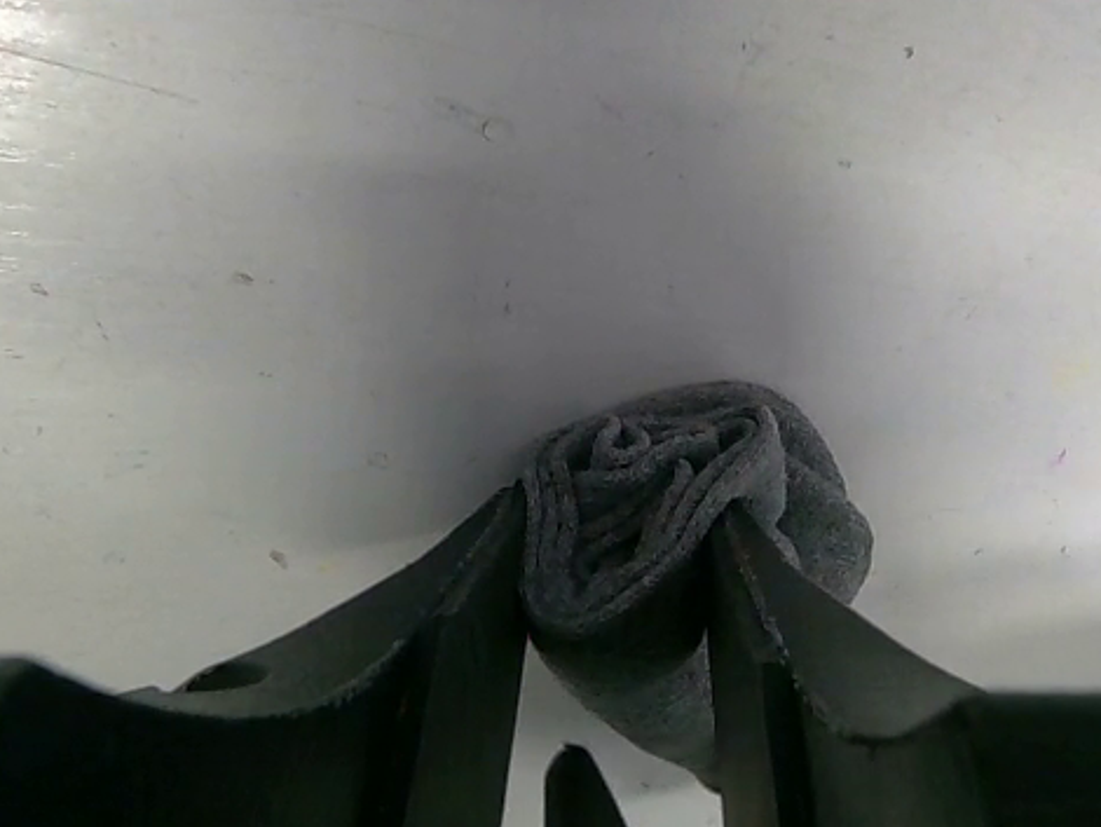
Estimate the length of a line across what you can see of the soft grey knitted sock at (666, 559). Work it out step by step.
Actual span ≈ 6.1 cm
Edges: (568, 687), (789, 401)
Apparent span = √((789 - 568)² + (687 - 401)²) = 361 px
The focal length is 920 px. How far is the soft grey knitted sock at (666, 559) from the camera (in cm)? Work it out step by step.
Distance = focal length · actual span / apparent span = 920 · 6.1 / 361 = 15.5 cm
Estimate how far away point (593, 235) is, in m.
0.13
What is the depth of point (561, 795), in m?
0.17
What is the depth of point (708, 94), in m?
0.12
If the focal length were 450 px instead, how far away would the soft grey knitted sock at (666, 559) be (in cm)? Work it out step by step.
Distance = focal length · actual span / apparent span = 450 · 6.1 / 361 = 7.6 cm
